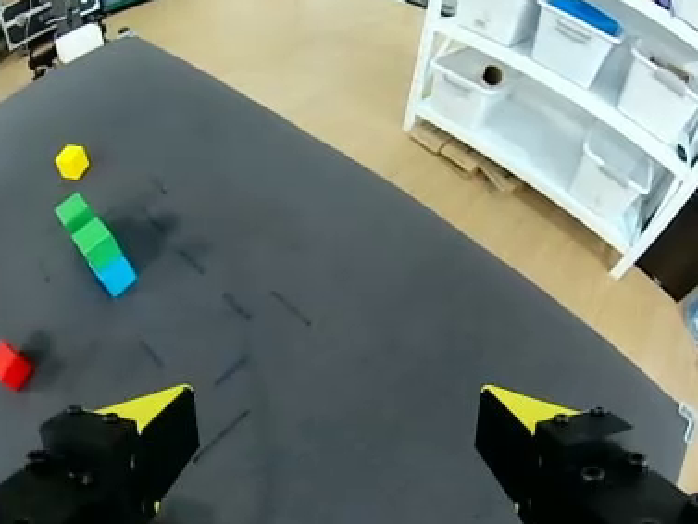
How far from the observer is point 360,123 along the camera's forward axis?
5.496 ft

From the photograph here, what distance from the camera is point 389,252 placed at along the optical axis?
370 millimetres

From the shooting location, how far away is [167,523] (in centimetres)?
21.3

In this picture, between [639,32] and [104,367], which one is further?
[639,32]

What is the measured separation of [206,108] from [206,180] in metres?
0.154

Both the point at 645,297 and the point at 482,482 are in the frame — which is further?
the point at 645,297

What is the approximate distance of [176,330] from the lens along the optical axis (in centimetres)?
30.5

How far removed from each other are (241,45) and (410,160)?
1.389 m

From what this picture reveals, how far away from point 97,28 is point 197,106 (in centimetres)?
204.1

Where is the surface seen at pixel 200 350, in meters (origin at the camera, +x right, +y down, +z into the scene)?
(-0.120, 0.072, 0.297)

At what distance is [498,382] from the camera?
11.81 inches

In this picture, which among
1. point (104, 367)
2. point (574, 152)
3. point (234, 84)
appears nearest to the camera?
point (104, 367)

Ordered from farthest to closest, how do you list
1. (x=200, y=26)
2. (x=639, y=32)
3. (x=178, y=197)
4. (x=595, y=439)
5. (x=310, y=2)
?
(x=310, y=2) > (x=200, y=26) > (x=639, y=32) > (x=178, y=197) > (x=595, y=439)

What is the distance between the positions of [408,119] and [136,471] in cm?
173.2

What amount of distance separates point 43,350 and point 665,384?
1642mm

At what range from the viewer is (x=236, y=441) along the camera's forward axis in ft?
0.846

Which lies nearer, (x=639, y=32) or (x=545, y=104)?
(x=639, y=32)

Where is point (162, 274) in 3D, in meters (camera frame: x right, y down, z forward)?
(-0.173, 0.012, 0.334)

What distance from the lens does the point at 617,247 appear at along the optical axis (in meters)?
1.237

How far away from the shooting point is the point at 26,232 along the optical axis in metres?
0.346

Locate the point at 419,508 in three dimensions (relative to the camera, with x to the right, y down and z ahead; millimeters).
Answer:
(50, 178, 239)

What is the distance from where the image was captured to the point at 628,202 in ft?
3.783

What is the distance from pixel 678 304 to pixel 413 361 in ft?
5.378
